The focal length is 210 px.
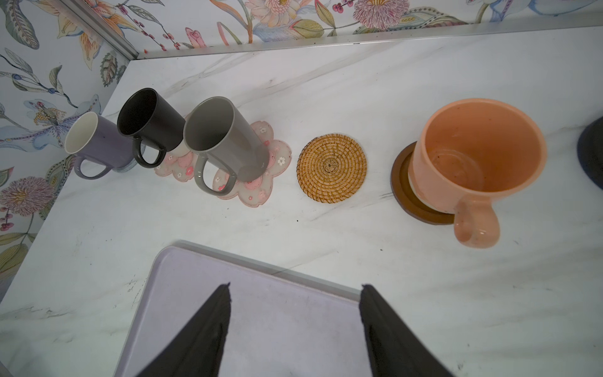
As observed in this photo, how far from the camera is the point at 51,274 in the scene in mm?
440

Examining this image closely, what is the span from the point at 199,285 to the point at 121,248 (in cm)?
20.2

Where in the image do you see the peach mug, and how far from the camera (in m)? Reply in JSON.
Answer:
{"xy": [473, 156], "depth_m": 0.251}

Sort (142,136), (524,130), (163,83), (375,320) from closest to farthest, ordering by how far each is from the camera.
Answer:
(375,320) → (524,130) → (142,136) → (163,83)

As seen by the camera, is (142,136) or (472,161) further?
(142,136)

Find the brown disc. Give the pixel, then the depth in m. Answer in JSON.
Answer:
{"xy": [399, 176], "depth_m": 0.285}

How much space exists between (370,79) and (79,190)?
26.82 inches

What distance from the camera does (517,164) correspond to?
0.626 feet

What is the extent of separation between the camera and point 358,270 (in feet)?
0.898

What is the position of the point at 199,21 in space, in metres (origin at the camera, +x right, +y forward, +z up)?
(-0.224, 0.496, 0.349)

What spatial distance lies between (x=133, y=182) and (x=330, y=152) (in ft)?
1.390

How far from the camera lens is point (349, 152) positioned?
1.058ft

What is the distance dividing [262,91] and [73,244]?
19.76 inches

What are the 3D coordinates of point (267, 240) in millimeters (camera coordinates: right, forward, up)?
(-41, 323, -85)

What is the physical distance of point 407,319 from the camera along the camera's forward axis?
24.3cm

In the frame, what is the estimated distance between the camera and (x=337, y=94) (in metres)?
0.370

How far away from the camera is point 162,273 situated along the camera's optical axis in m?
0.357

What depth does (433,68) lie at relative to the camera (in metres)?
0.331

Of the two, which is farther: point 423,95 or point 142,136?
point 142,136
